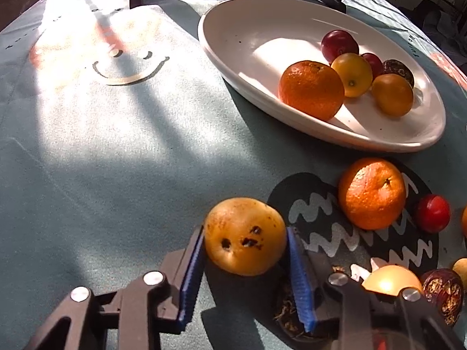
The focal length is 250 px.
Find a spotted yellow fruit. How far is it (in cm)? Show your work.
Location: (244, 235)
Edges: (204, 237), (286, 237)
Size in pixels = 286 - 204 = 82 px
Physical size ~ 3.6 cm
Distance = focal length * physical size / size in pixels = 250 * 3.6 / 82 = 11.0 cm
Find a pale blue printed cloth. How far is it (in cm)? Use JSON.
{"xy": [81, 153], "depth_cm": 13.9}
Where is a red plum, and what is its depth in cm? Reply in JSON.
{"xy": [433, 213], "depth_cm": 13.7}
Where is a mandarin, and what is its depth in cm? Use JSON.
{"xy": [311, 89], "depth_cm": 15.0}
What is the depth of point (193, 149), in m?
0.158
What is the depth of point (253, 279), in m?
0.120
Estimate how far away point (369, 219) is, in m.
0.130
